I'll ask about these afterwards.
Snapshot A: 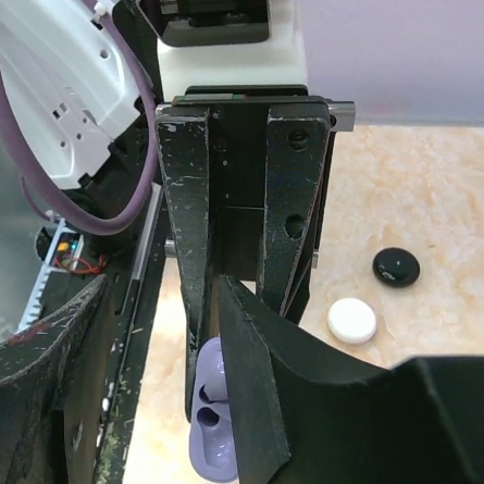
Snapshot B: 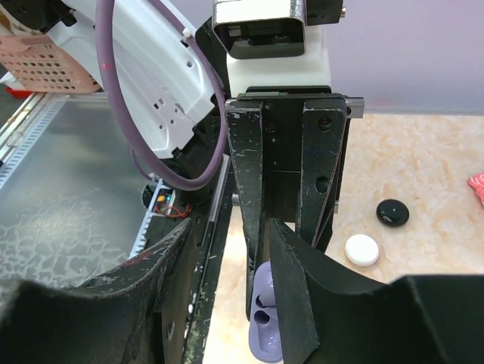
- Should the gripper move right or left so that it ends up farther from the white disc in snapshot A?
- left
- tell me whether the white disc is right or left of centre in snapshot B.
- right
